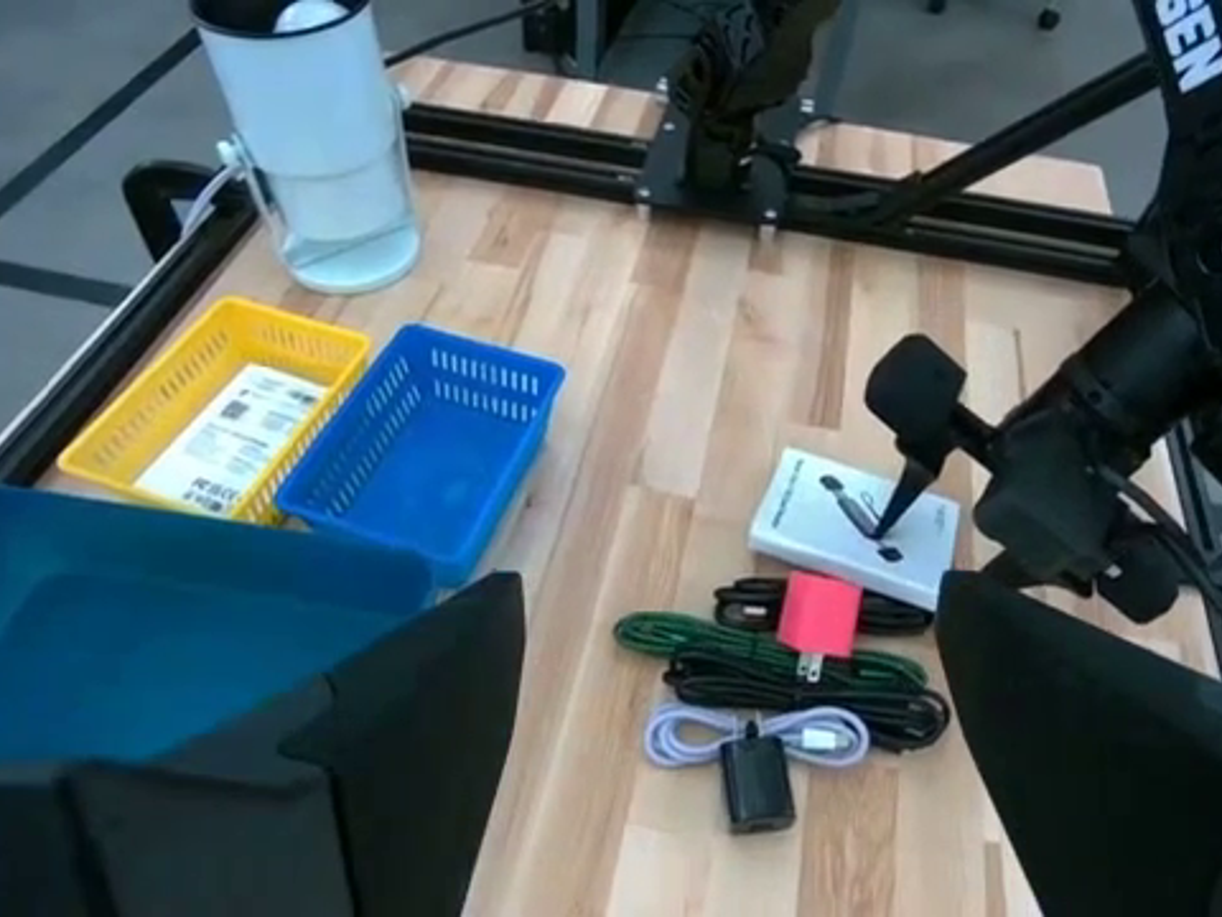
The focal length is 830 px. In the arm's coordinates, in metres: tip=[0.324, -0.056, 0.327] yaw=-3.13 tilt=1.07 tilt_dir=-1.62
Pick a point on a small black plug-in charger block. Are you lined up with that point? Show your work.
Small black plug-in charger block: pixel (752, 755)
Spot straight below the gripper: below the image
Gap right in the image ≈ 0.062 m
Gap up in the image ≈ 0.101 m
Image right, in the arm's axes = (cos(yaw), sin(yaw)) = (cos(-3.13), sin(-3.13)) = (-1.000, -0.012)
Image up, in the arm's axes = (-sin(yaw), cos(yaw)) = (0.012, -1.000)
Move = gap right · image right + gap up · image up = 0.062 · (-1.000, -0.012) + 0.101 · (0.012, -1.000) = (-0.061, -0.102) m
Goal = tip + move = (0.324, -0.056) + (-0.061, -0.102) = (0.263, -0.158) m
Distance to move = √((-0.061)² + (-0.102)²) = 0.119 m
Lined up (within 0.02 m)? 0.119 ≥ 0.02, so no
